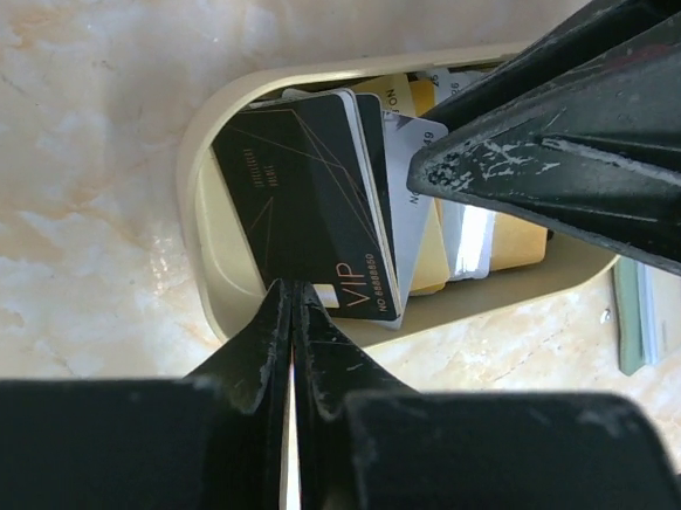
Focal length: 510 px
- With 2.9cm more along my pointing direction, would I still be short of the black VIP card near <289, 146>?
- Yes.
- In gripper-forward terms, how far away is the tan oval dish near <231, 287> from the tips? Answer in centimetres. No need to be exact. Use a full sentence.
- To be level with the tan oval dish, the gripper must still advance 3cm.
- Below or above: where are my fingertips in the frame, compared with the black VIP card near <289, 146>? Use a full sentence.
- In the frame, the fingertips are below the black VIP card near <289, 146>.
